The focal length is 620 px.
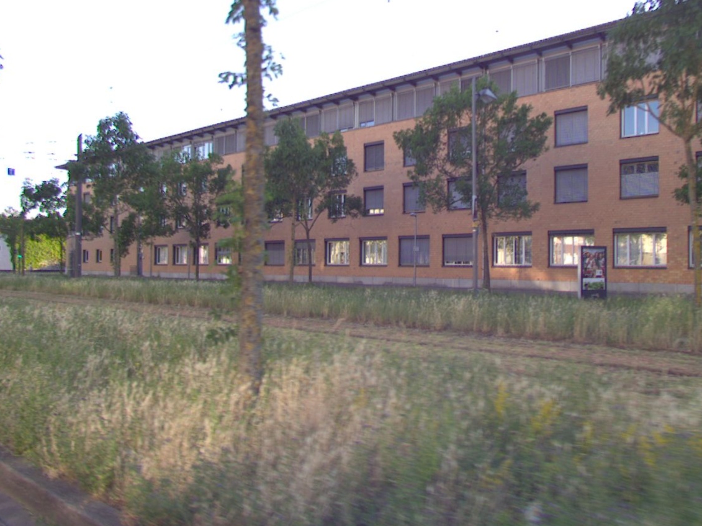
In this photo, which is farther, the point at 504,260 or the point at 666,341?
the point at 504,260

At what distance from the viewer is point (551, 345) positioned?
11779 millimetres

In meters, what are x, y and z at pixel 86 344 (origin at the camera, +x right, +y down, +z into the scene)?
(-3.38, 1.01, 8.25)

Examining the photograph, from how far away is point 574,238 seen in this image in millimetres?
33397

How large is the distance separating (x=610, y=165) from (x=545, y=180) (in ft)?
12.3

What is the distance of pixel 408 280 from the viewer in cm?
4167

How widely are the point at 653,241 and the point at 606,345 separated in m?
22.2

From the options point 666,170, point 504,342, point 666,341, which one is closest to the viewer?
point 666,341

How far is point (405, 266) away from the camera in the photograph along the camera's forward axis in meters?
42.3

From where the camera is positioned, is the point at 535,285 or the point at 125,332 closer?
the point at 125,332

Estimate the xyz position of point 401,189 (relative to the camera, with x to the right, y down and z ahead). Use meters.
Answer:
(3.49, -4.92, 42.20)

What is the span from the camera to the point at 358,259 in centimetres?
4506

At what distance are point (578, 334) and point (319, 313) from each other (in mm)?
7334

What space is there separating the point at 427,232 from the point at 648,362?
31185 millimetres

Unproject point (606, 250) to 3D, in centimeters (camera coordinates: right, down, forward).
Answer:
(1358, -65, 3201)

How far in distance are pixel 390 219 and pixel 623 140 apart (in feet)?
54.0

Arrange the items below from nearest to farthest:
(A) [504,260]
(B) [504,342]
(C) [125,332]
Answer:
(C) [125,332] < (B) [504,342] < (A) [504,260]

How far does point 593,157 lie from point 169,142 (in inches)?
1698

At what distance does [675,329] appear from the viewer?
10901 millimetres

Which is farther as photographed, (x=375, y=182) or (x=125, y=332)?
(x=375, y=182)

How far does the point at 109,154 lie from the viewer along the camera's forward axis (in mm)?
30074

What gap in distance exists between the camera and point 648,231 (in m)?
30.5

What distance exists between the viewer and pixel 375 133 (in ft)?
144
